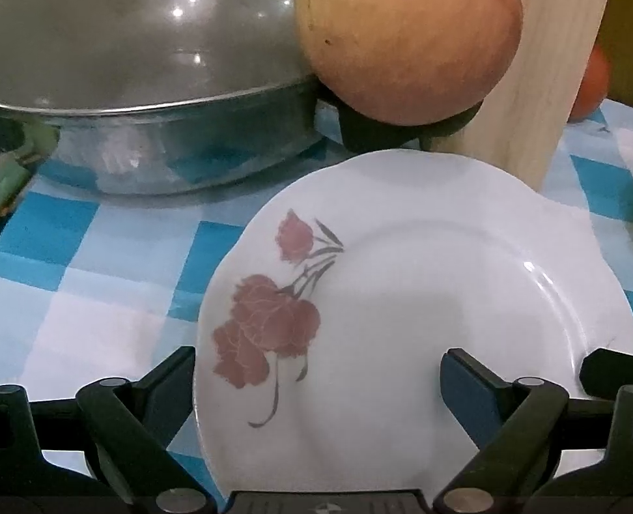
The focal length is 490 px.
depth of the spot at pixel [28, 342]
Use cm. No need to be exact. 19
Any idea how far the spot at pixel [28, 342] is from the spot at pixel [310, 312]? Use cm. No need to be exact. 13
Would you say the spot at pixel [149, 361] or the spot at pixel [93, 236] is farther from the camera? spot at pixel [93, 236]
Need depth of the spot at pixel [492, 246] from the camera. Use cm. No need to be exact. 18
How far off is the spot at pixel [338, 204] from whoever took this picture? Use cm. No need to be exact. 17
